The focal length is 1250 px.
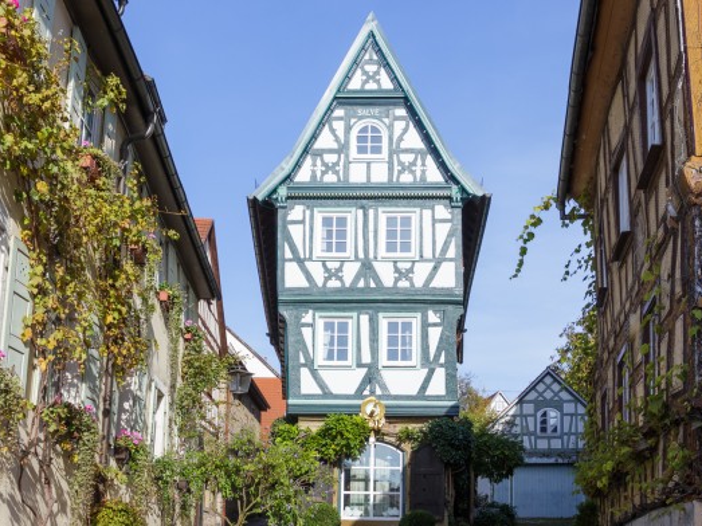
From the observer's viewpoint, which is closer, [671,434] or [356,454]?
[671,434]

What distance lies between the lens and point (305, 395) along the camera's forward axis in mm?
26897

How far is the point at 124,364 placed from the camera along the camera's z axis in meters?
13.5

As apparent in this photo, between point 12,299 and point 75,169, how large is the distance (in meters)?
1.33

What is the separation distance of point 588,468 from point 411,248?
16097 millimetres

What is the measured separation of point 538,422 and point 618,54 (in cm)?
3048

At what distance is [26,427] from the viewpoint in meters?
10.3

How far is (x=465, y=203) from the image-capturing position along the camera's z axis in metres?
27.9

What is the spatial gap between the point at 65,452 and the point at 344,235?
16.6m

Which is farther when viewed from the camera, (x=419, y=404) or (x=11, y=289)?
(x=419, y=404)

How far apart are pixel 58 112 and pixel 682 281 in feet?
16.6

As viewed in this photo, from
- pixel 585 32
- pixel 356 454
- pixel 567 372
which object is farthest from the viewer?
pixel 567 372

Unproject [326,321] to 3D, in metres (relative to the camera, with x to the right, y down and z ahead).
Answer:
(-0.53, 1.28, 27.28)

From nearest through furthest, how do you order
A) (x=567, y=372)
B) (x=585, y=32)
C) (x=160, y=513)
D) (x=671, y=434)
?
(x=671, y=434) → (x=585, y=32) → (x=160, y=513) → (x=567, y=372)

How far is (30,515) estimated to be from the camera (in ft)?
34.0

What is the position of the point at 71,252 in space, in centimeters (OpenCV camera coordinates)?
(-248, -9, 1112)

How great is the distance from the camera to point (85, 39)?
12.9 metres

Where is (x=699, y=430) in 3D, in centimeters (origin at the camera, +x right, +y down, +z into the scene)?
(236, 113, 841)

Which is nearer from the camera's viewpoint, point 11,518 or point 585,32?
point 11,518

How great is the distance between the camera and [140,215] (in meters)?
12.8

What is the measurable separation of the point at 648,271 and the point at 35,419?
5158 millimetres

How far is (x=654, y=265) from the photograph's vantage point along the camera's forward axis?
10137 millimetres

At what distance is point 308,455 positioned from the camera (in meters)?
19.4
